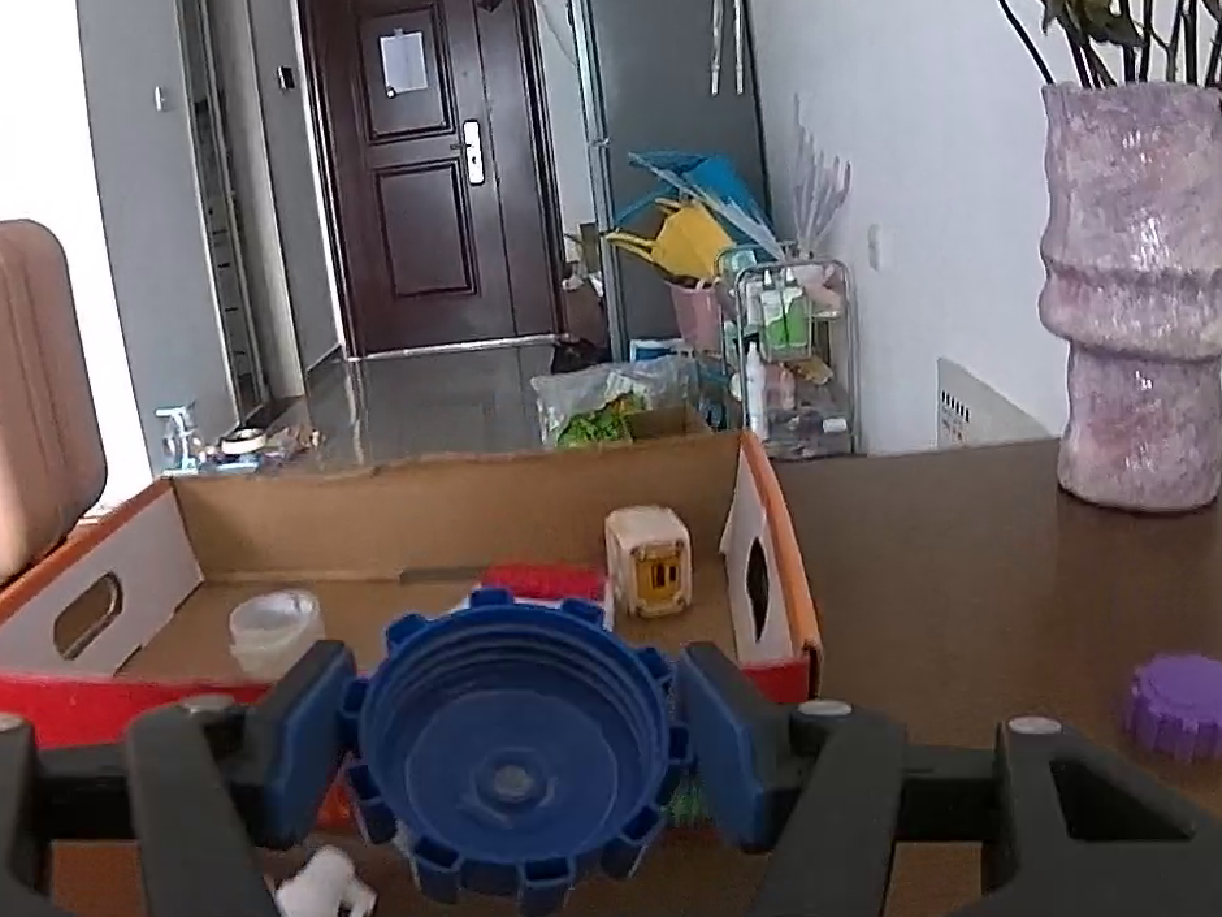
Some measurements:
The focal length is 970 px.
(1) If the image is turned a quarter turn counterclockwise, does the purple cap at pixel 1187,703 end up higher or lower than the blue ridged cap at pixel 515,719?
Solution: Higher
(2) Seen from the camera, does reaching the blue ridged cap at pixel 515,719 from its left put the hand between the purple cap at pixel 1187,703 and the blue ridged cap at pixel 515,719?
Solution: No
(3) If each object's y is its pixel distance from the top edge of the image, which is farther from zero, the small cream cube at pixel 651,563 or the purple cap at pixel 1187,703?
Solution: The purple cap
